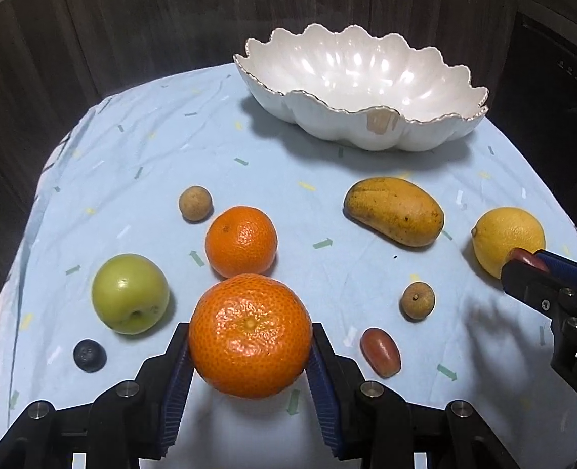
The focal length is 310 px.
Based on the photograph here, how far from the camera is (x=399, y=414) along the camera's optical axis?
0.064 m

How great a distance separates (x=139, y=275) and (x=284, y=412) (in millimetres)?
109

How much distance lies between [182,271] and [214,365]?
0.129 meters

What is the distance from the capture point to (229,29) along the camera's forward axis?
0.503 m

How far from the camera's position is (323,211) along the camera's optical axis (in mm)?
242

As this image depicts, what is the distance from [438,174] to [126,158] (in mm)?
310

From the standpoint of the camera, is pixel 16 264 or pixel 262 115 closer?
pixel 16 264

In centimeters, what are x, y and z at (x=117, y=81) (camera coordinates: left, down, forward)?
(34.3, -32.6, 51.9)

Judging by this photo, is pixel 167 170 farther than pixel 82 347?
Yes

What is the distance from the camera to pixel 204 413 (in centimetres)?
14.4

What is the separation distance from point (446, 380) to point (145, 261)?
0.194 metres

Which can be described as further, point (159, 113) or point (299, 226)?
point (159, 113)

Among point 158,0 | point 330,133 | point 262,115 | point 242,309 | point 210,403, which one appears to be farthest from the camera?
point 158,0

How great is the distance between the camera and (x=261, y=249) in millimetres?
184

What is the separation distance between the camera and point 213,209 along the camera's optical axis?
24.2 centimetres

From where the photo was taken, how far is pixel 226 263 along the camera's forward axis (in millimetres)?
181

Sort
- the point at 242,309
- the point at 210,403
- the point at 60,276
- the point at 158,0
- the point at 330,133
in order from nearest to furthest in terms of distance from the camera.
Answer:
the point at 242,309
the point at 210,403
the point at 60,276
the point at 330,133
the point at 158,0

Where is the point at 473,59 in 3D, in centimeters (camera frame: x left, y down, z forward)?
(-49.6, -45.6, 61.0)

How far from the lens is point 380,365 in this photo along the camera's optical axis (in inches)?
6.19

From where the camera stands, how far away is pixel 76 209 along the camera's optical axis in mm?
237

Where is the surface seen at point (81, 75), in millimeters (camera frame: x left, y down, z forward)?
(411, -341, 476)

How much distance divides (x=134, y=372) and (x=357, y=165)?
9.62 inches

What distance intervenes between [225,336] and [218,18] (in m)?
0.599
